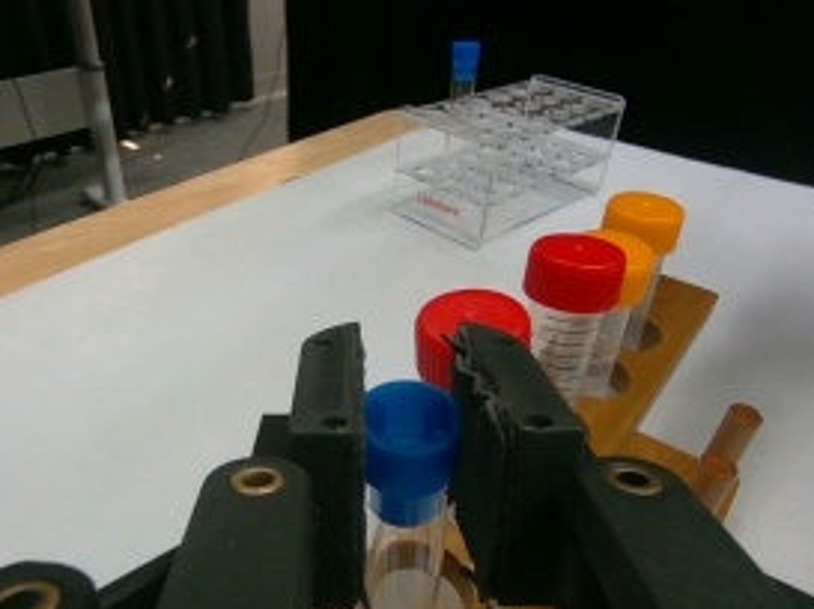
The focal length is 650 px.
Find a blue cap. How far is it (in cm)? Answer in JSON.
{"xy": [409, 407], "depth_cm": 9.2}
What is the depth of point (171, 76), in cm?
234.4
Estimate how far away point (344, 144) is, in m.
0.640
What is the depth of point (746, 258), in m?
0.429
